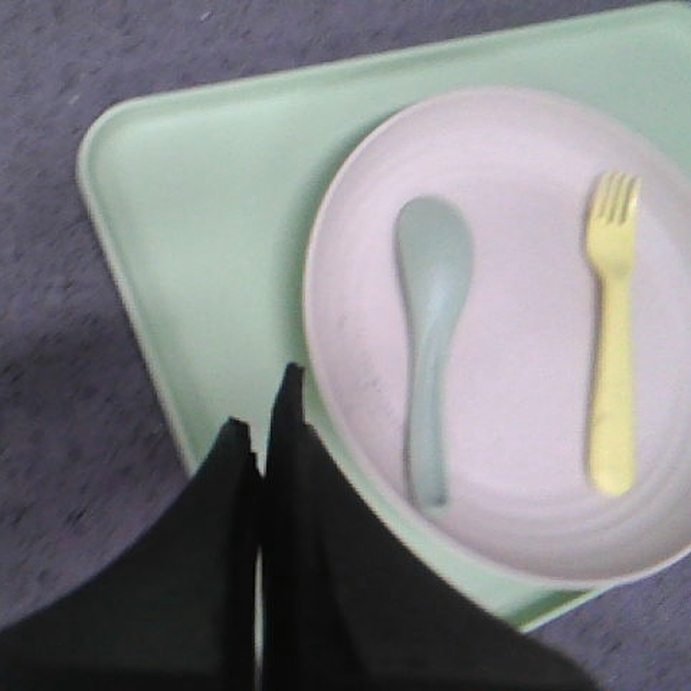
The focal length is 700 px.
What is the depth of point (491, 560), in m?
0.283
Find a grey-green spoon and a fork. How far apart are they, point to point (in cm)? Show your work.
Grey-green spoon: pixel (434, 233), depth ≈ 31.5 cm
Fork: pixel (612, 209), depth ≈ 35.6 cm
Difference in the image plane ≈ 9.9 cm
Depth difference = 35.6 - 31.5 = 4.1 cm
Total distance = √(difference in the image plane² + depth difference²) = √(9.9² + 4.1²) = 10.7 cm
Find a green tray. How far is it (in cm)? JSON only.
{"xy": [203, 180], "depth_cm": 30.7}
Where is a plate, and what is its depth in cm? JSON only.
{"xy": [516, 157], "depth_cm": 34.6}
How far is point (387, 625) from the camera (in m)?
0.064
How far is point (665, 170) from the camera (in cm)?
34.6
